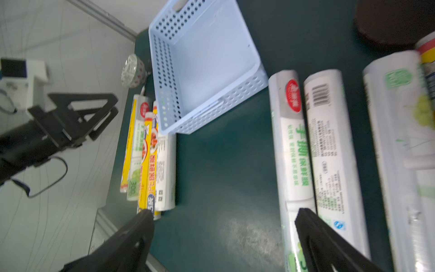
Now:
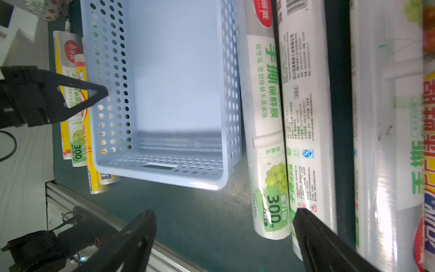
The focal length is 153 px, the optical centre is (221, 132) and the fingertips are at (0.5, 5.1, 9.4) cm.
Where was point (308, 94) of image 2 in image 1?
[336, 171]
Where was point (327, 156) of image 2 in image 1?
[359, 231]
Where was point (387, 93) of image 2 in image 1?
[410, 181]
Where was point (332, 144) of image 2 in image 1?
[364, 219]
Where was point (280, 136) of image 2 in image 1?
[311, 203]
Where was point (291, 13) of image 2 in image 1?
[317, 106]
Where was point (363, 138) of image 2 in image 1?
[394, 218]
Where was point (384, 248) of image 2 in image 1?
out of view
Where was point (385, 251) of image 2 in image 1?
out of view
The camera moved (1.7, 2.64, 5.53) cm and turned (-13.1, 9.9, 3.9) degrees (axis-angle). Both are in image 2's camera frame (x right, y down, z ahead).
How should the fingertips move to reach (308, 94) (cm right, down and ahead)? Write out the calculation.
Same point in image 1: (336, 171)
Lens distortion: small, but non-square pixels can throw off triangulation
Depth by eye ≈ 15.9 cm
Right of the camera ≈ 9.1 cm
Down from the camera ≈ -3.7 cm
Offset = (right, down, depth) − fingertips = (9.1, -3.7, 15.9) − (0.5, 5.1, 9.4) = (8.6, -8.8, 6.5) cm
Is that point where the fingertips would close? no
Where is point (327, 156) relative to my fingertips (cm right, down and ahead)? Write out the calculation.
Same point in image 1: (359, 231)
Lens distortion: small, but non-square pixels can throw off triangulation
Depth by eye ≈ 16.4 cm
Right of the camera ≈ 11.3 cm
Down from the camera ≈ 2.4 cm
Offset = (right, down, depth) − fingertips = (11.3, 2.4, 16.4) − (0.5, 5.1, 9.4) = (10.8, -2.7, 7.0) cm
Is that point where the fingertips would close? no
